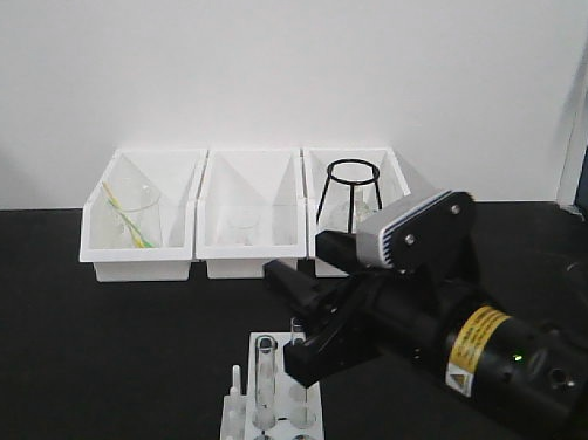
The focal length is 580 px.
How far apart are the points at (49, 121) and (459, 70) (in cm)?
68.5
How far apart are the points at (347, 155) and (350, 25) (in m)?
0.22
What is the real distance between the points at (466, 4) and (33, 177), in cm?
78.3
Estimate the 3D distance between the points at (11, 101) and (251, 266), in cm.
48.8
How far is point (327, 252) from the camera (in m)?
0.46
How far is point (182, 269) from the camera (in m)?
0.83
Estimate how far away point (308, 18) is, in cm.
90.0
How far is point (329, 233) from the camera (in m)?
0.95
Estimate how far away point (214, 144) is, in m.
0.98
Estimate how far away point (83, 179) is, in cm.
100.8
